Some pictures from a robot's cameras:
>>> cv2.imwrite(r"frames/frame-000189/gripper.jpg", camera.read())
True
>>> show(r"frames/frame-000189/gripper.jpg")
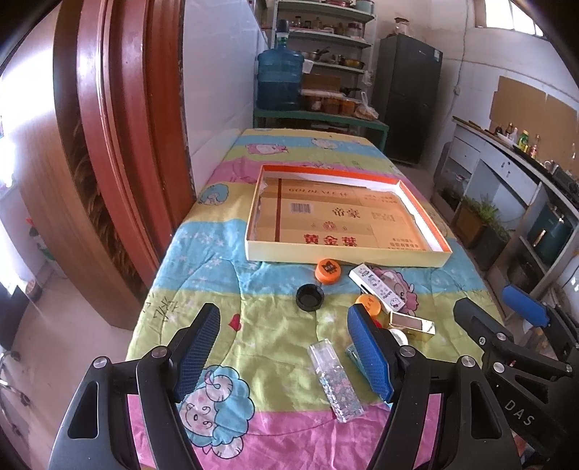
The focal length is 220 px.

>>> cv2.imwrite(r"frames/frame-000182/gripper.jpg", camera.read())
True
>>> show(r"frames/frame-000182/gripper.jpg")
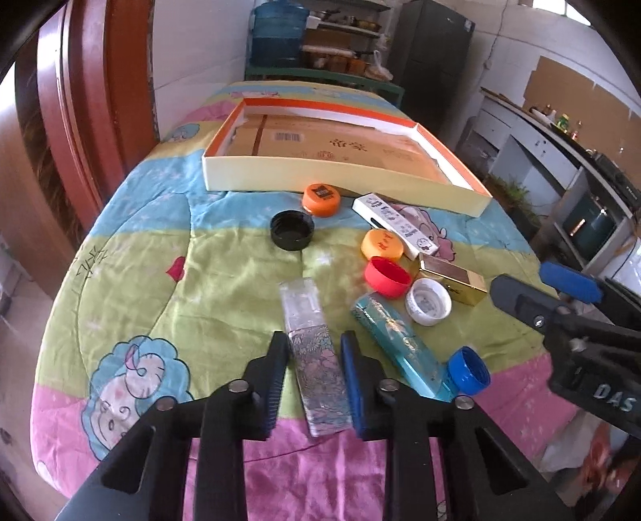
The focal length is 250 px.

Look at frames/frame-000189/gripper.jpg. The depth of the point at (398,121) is 72.0 inches.
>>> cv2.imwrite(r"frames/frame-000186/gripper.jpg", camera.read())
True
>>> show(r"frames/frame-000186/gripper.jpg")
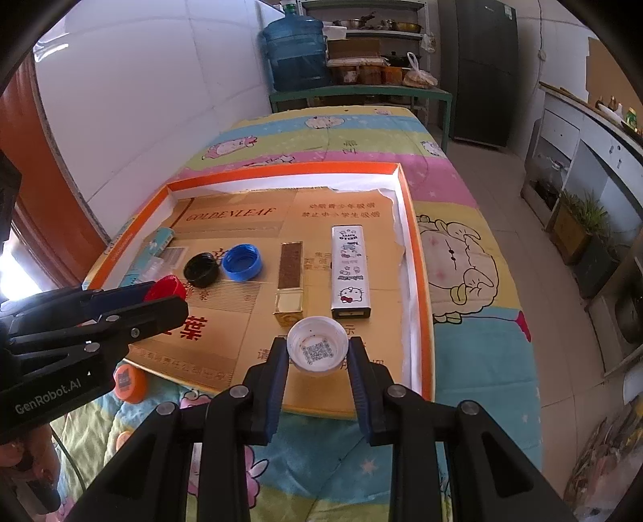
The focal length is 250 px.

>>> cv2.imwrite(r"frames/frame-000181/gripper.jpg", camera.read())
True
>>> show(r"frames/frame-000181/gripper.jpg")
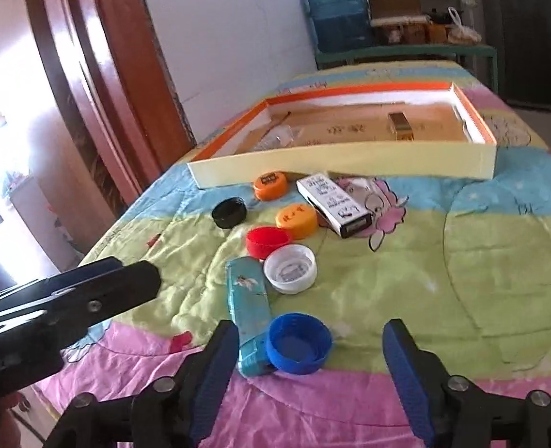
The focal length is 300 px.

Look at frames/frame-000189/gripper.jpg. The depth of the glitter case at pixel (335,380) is 6.4 inches.
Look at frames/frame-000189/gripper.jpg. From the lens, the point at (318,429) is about 5.6 inches away.
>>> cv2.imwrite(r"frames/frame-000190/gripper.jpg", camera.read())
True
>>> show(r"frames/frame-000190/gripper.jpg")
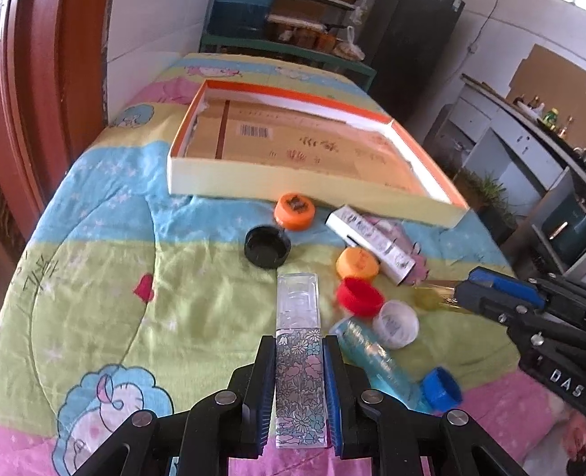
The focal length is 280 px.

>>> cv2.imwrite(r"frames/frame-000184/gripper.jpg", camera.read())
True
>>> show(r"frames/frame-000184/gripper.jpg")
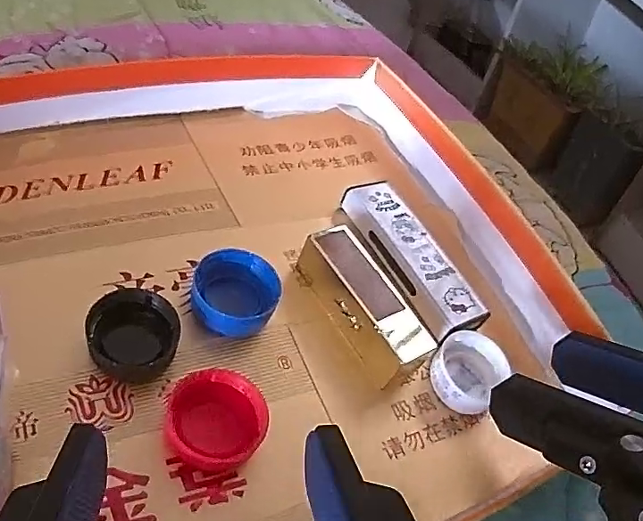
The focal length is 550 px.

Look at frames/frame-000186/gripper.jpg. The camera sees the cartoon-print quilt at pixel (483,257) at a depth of 7.1 inches.
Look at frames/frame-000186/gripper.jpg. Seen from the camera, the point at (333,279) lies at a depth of 6.6 inches.
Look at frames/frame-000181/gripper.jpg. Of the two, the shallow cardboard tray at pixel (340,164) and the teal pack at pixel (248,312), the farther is the shallow cardboard tray.
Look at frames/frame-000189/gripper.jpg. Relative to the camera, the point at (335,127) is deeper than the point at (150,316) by 64.9 inches.
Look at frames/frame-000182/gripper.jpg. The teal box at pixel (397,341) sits 4.9 inches from the camera.
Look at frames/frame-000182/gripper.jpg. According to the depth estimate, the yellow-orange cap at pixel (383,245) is 6.6 inches from the camera.
